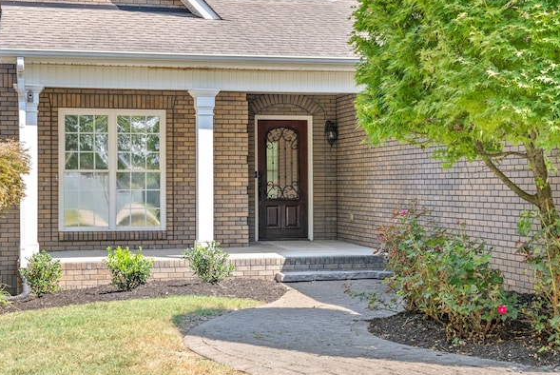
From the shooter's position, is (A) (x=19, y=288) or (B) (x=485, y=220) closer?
(B) (x=485, y=220)

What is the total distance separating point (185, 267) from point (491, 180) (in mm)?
4621

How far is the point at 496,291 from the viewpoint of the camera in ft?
21.7

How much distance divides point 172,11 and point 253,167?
333 cm

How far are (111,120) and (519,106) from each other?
905 cm

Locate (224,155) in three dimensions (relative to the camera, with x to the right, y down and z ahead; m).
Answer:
(-0.97, -0.56, 13.80)

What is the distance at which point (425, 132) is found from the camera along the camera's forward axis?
708 cm

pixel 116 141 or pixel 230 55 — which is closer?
pixel 230 55

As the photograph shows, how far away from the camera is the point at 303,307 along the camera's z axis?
9371 millimetres

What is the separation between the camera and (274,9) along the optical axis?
14036 mm

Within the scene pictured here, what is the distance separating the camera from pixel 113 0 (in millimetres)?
13087

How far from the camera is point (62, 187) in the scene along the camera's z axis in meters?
13.2

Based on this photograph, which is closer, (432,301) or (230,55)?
(432,301)

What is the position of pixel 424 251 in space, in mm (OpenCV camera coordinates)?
(1395, 619, 7586)

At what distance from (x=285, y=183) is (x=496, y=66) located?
9.30 m

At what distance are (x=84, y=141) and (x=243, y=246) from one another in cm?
329

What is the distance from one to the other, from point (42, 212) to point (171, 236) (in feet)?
7.18

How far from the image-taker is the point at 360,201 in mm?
14323

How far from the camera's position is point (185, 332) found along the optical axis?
769 cm

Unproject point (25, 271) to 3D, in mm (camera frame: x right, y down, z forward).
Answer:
(-3463, 1143, 10706)

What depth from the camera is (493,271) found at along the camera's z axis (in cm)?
709

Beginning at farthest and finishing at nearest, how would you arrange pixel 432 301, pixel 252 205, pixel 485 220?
pixel 252 205 > pixel 485 220 > pixel 432 301

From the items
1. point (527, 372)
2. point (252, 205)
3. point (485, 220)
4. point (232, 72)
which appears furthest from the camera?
point (252, 205)
